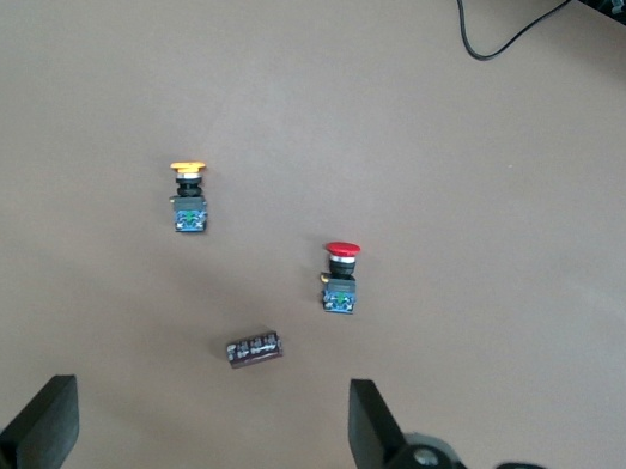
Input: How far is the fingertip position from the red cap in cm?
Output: Around 38.8cm.
